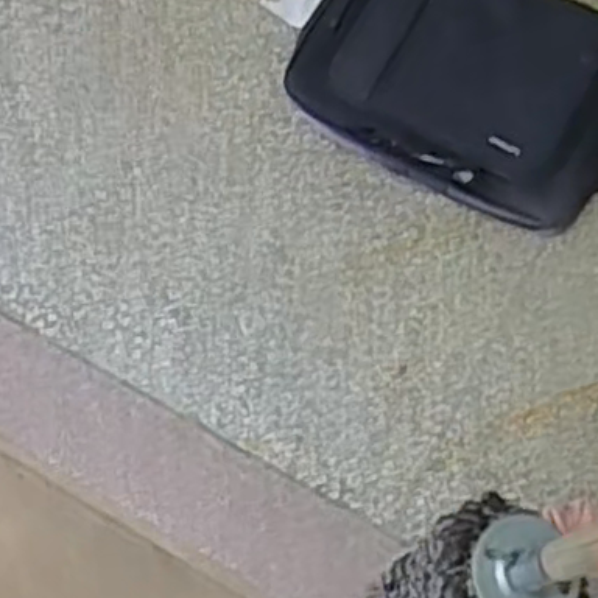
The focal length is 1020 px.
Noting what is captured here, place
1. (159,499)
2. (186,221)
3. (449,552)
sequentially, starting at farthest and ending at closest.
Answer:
(186,221) → (159,499) → (449,552)

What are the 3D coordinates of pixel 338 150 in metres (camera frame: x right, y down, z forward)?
(0.052, -0.195, 1.335)

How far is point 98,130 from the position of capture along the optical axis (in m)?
1.34

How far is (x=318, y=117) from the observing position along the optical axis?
1.33 metres

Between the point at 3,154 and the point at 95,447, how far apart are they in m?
0.41

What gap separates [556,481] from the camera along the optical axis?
3.793ft

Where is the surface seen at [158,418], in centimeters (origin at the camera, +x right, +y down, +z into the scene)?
(-16.2, 13.7, 118.6)

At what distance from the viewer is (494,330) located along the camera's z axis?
4.038ft

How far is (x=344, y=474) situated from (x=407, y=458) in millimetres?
74

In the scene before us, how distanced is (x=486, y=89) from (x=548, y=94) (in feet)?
0.25

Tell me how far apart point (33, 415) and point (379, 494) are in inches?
16.04

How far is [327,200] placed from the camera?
130.3 cm

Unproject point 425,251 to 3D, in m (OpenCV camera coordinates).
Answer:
(0.159, -0.059, 1.273)

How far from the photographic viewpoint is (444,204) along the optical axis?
1298mm

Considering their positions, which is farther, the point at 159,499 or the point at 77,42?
the point at 77,42

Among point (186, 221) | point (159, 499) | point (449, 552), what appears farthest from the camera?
point (186, 221)

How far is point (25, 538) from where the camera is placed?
49.71 inches

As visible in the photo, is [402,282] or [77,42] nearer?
[402,282]

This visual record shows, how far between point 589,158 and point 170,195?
0.53m

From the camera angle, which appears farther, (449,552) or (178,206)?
(178,206)

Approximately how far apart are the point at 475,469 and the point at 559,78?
49.4 centimetres

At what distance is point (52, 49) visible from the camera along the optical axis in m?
1.39

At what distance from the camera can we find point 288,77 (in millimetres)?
1346
